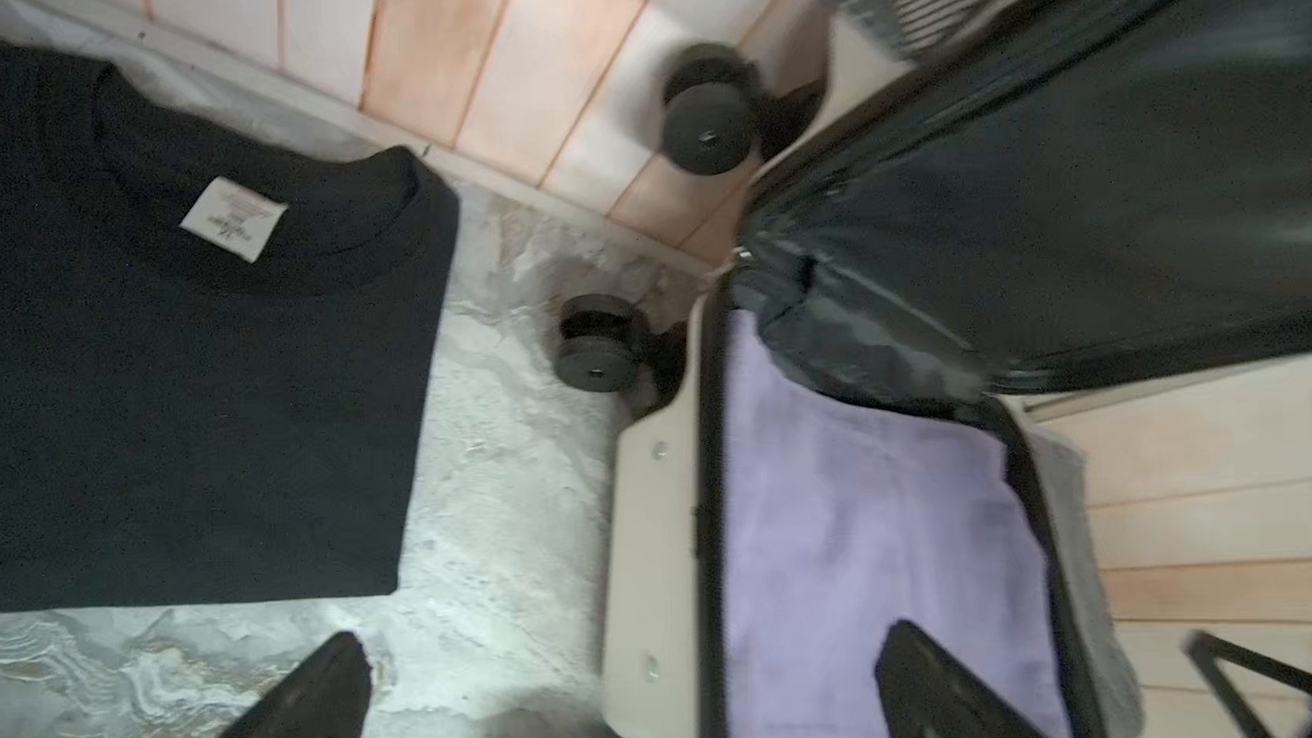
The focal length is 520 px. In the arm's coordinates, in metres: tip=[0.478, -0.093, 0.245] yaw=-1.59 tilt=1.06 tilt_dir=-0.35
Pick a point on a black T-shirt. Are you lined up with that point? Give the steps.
Black T-shirt: at (158, 412)
Where the gripper would land, going straight down: (394, 665)
Offset right in the image ~ -0.120 m
Offset up in the image ~ 0.091 m
Image right, in the arm's axes = (cos(yaw), sin(yaw)) = (cos(-1.59), sin(-1.59)) = (-0.019, -1.000)
Image up, in the arm's axes = (-sin(yaw), cos(yaw)) = (1.000, -0.019)
Move = offset right * image right + offset up * image up = -0.120 * (-0.019, -1.000) + 0.091 * (1.000, -0.019) = (0.093, 0.118) m
New position = tip + move = (0.478, -0.093) + (0.093, 0.118) = (0.571, 0.025) m
Distance to move = sqrt(0.093**2 + 0.118**2) = 0.150 m
Lined up (within 0.02 m)? 0.150 >= 0.02, so no
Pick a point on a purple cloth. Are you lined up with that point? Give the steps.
Purple cloth: at (878, 528)
Where the gripper would land, going straight down: (394, 665)
Offset right in the image ~ 0.303 m
Offset up in the image ~ 0.080 m
Image right, in the arm's axes = (cos(yaw), sin(yaw)) = (cos(-1.59), sin(-1.59)) = (-0.019, -1.000)
Image up, in the arm's axes = (-sin(yaw), cos(yaw)) = (1.000, -0.019)
Move = offset right * image right + offset up * image up = 0.303 * (-0.019, -1.000) + 0.080 * (1.000, -0.019) = (0.074, -0.305) m
New position = tip + move = (0.478, -0.093) + (0.074, -0.305) = (0.552, -0.398) m
Distance to move = sqrt(0.074**2 + (-0.305)**2) = 0.314 m
Lined up (within 0.02 m)? 0.314 >= 0.02, so no
